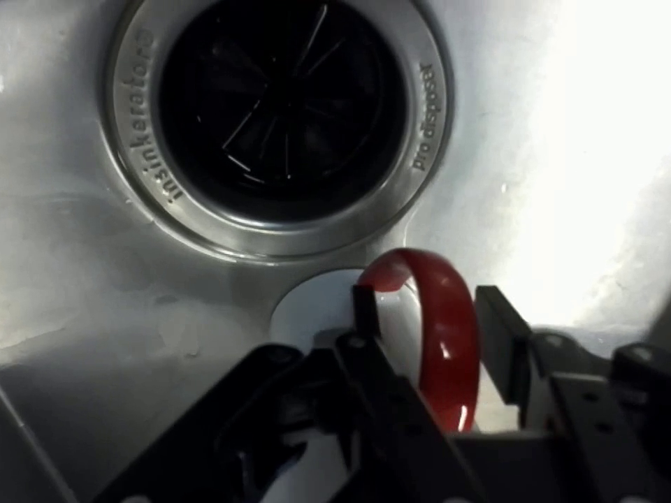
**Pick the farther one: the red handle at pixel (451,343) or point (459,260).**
Point (459,260)

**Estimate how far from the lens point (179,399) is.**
26.2 cm

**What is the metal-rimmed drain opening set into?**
Sink

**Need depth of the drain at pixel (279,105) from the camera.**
19.5 cm

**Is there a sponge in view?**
No, there is no sponge in view.

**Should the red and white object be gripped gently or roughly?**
Gently

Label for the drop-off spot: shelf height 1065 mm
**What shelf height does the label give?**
1065 mm

